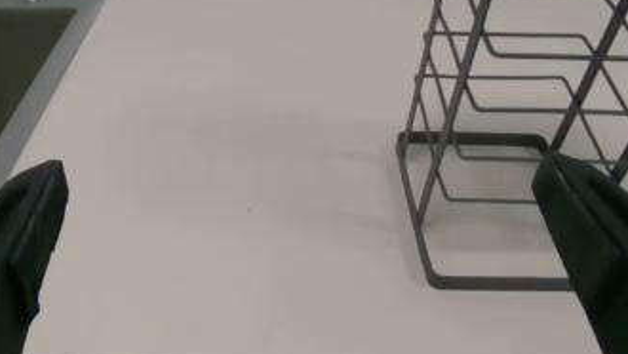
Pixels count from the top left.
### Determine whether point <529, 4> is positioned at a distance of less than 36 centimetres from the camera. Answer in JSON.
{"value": false}

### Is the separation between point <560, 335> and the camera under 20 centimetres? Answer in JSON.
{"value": false}

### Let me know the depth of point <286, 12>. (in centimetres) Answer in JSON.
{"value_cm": 66.5}

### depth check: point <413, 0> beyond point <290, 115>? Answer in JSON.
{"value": true}

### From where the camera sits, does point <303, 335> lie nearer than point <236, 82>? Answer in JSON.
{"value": true}

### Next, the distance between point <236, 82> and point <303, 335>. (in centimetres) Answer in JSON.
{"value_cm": 27.3}

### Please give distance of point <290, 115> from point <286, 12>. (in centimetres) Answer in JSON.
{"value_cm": 19.0}

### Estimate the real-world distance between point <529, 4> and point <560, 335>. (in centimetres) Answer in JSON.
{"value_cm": 46.5}

